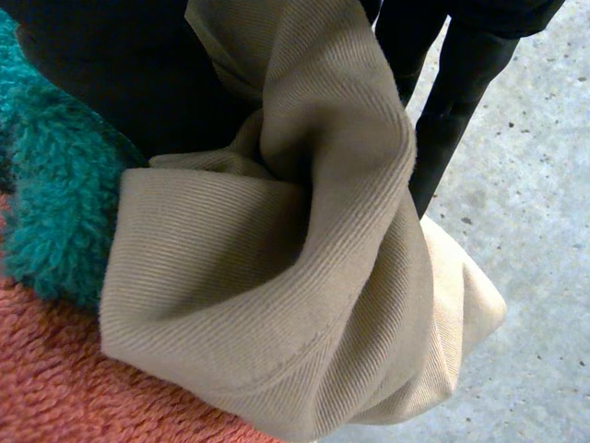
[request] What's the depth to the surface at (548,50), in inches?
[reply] Approximately 19.2 in.
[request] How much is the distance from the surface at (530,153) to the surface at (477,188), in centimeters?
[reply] 8.2 cm
